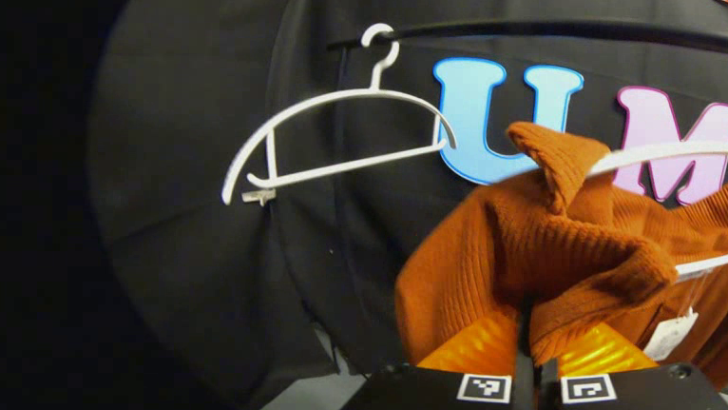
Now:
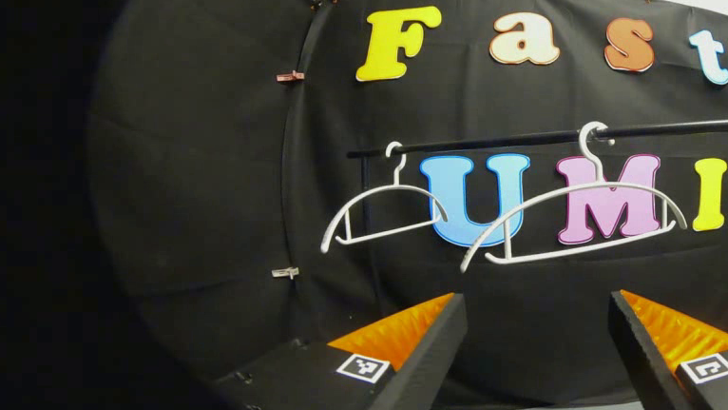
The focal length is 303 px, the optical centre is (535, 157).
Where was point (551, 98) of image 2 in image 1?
[625, 9]
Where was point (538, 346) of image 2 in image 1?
hidden
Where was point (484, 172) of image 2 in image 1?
[518, 87]
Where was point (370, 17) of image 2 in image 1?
out of view
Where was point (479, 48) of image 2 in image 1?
out of view
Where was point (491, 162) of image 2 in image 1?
[531, 74]
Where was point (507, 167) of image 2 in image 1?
[552, 85]
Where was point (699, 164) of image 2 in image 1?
out of view
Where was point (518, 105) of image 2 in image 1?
[579, 9]
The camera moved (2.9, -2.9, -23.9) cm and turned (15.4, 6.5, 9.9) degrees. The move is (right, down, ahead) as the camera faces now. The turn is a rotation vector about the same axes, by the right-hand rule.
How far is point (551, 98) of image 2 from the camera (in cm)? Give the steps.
Match in image 1: (625, 9)
Lens distortion: too large to triangulate
Depth by eye ≈ 99.5 cm
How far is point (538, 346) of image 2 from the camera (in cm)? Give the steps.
Match in image 1: hidden, so can't triangulate
Depth by eye ≈ 84.2 cm
